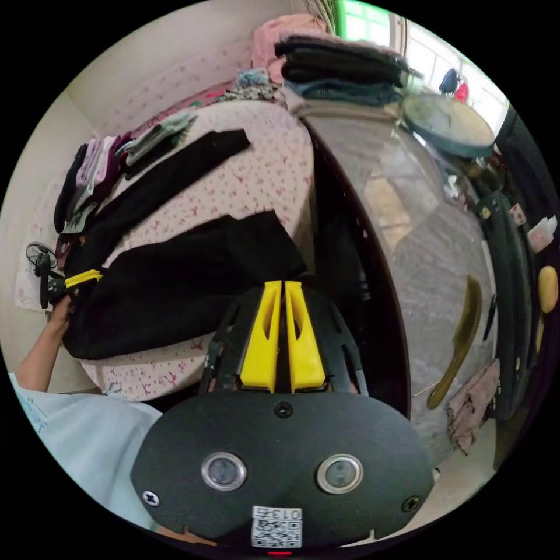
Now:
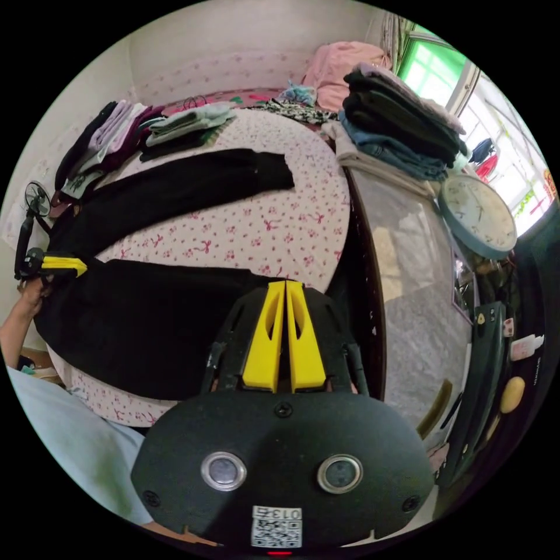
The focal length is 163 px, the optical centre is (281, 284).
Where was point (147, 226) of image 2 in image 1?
[146, 217]
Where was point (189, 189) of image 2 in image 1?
[171, 179]
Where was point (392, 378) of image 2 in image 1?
[399, 274]
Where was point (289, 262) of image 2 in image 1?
[263, 197]
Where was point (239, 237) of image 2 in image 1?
[219, 195]
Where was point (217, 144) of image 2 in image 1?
[187, 141]
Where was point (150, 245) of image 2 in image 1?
[151, 231]
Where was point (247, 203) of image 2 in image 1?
[219, 171]
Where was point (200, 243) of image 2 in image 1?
[189, 211]
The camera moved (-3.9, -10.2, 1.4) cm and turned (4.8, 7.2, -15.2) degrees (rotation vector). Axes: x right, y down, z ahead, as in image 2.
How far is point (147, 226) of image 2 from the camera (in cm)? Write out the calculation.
Same point in image 1: (146, 217)
Lens distortion: too large to triangulate
Depth by eye ~ 26.3 cm
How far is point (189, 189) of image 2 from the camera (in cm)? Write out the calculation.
Same point in image 1: (171, 179)
Lens distortion: too large to triangulate
Depth by eye ~ 27.3 cm
